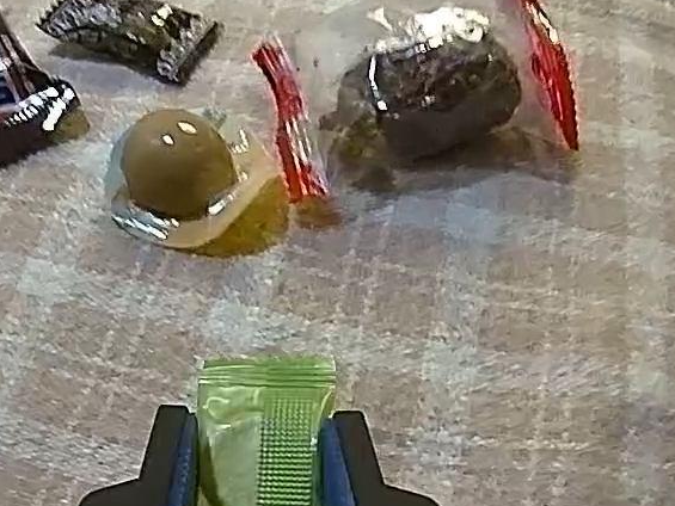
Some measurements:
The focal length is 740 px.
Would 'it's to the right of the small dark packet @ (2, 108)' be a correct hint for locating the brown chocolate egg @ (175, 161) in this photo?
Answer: Yes.
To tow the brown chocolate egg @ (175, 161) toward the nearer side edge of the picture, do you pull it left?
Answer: Yes.
